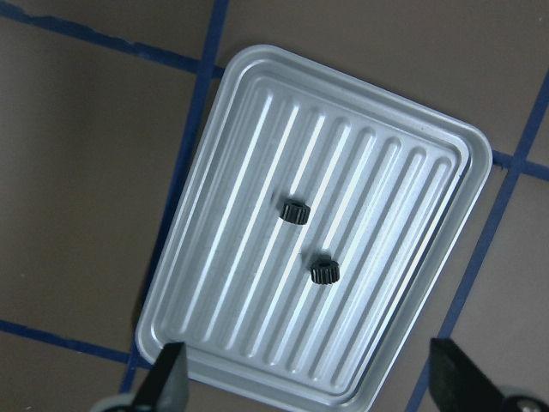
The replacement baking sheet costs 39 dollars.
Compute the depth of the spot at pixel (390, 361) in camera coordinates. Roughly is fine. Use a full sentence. The distance from the camera to the spot at pixel (390, 361) comes out to 32 centimeters.
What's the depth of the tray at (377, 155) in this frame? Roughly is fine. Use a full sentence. Judging by eye, the tray at (377, 155) is 29 centimeters from the camera.
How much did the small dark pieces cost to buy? Can't tell from the photo.
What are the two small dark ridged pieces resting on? They are resting on a silvery metal tray.
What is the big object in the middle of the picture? A ribbed metal tray.
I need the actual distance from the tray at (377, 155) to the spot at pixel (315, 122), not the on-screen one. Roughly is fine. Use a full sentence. As the crow flies, the tray at (377, 155) to the spot at pixel (315, 122) is 5 centimeters.
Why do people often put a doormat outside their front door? So that people can wipe dirt off their shoes before coming in.
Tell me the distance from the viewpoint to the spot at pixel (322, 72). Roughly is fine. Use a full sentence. The spot at pixel (322, 72) sits 27 centimeters from the camera.
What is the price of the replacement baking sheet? 39 dollars.
